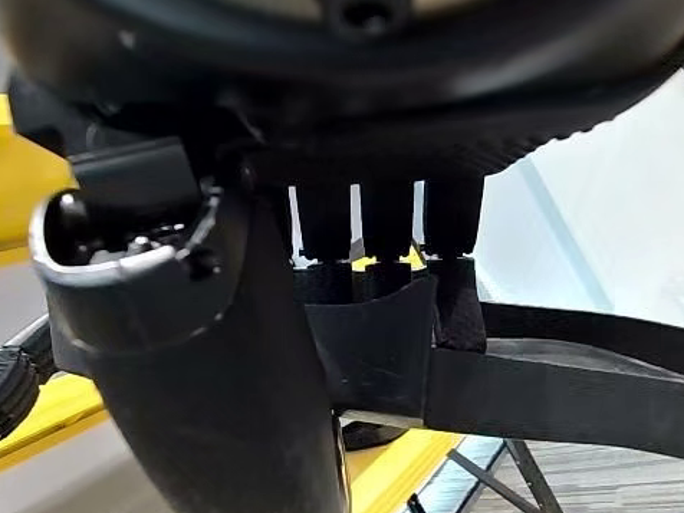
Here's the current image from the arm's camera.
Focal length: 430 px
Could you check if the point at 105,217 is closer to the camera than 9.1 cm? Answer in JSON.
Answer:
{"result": true}
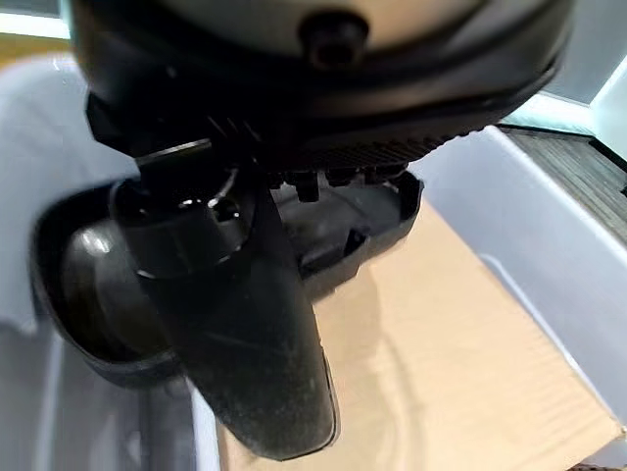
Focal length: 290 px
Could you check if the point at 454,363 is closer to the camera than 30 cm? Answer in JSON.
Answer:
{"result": true}
